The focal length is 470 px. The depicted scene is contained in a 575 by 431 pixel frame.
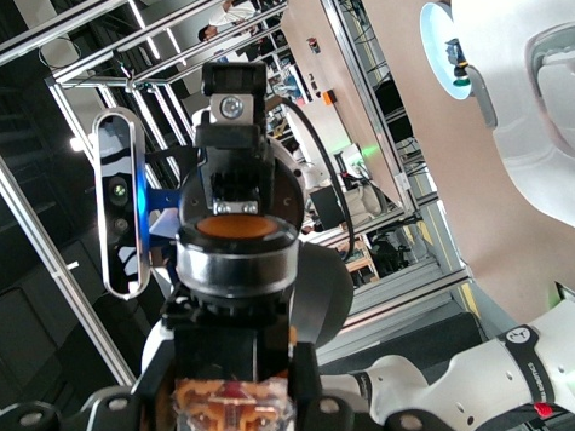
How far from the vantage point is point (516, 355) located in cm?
77.8

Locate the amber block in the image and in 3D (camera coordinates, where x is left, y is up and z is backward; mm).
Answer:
(239, 411), at (14, -58, -141)

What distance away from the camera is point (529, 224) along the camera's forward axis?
2.865 feet

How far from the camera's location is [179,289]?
0.494 ft

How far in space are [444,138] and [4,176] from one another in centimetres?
124.6

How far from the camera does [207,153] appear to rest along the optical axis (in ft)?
0.829

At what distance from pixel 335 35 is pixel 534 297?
1435 mm

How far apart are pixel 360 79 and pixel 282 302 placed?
2.066 meters

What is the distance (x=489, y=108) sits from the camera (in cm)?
43.7

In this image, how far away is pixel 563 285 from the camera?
84.8 centimetres

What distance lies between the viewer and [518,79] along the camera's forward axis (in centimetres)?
37.0

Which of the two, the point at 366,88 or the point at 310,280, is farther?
the point at 366,88

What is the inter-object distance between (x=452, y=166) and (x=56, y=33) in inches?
45.65

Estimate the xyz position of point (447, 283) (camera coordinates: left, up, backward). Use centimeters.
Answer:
(-50.4, -21.5, -150.4)

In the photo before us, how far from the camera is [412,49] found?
1073 mm

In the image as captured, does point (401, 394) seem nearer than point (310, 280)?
No

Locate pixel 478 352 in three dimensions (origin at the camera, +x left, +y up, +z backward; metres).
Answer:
(-0.322, -0.232, -0.808)

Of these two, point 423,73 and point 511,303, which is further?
point 511,303
